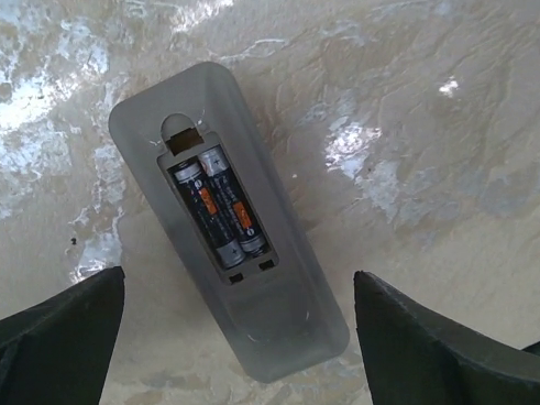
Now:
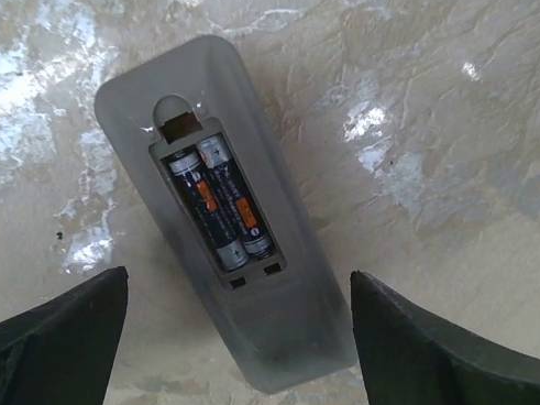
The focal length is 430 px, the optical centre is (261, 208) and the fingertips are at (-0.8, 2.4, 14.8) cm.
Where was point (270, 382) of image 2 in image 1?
[265, 373]
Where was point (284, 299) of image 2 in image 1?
[277, 293]
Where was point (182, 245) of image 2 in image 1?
[185, 247]
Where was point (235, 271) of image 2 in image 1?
[233, 268]
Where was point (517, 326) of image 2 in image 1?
[489, 316]
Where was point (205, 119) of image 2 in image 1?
[205, 133]
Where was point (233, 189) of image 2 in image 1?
[231, 195]
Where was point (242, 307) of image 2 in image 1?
[240, 301]
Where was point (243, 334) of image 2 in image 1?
[241, 326]
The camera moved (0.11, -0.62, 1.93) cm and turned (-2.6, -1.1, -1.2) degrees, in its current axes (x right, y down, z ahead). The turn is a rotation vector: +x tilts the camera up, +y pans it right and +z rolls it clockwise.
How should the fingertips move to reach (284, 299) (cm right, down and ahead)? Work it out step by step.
Match in image 1: (277, 293)
Lens distortion: small
Without the rotation = (277, 293) rotated by (2.6, 1.1, 1.2) degrees = (284, 273)
Disparity in y = 273 - 299 = -26 px
Pixels from centre = 273 - 208 = 65 px
Depth = (focal length * move down - pixels from centre * move ahead) / disparity = (430 * (-0.62) - 65 * 1.93) / (-26) = (-266.6 - 125.45) / (-26) = -392.05 / (-26) = 15.1 cm
Right of the camera = (x - centre x) * depth / focal length = (284 - 261) * 15.1 / 430 = 0.8 cm
Down from the camera = (y - centre y) * depth / focal length = (299 - 208) * 15.1 / 430 = 3.2 cm
Offset = (right, down, depth) - fingertips = (0.8, 3.2, 15.1) - (-0.8, 2.4, 14.8) = (1.6, 0.8, 0.3) cm
Between the fingers? yes
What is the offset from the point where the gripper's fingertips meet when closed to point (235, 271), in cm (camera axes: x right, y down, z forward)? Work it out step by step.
Match in image 1: (233, 268)
Lens distortion: small
Without the rotation = (233, 268) rotated by (2.6, 1.1, 1.2) degrees = (240, 248)
Disparity in y = 248 - 271 = -23 px
Pixels from centre = 248 - 208 = 40 px
Depth = (focal length * move down - pixels from centre * move ahead) / disparity = (430 * (-0.62) - 40 * 1.93) / (-23) = (-266.6 - 77.2) / (-23) = -343.8 / (-23) = 14.9 cm
Right of the camera = (x - centre x) * depth / focal length = (235 - 261) * 14.9 / 430 = -0.9 cm
Down from the camera = (y - centre y) * depth / focal length = (271 - 208) * 14.9 / 430 = 2.2 cm
Offset = (right, down, depth) - fingertips = (-0.9, 2.2, 14.9) - (-0.8, 2.4, 14.8) = (-0.1, -0.2, 0.1) cm
Between the fingers? yes
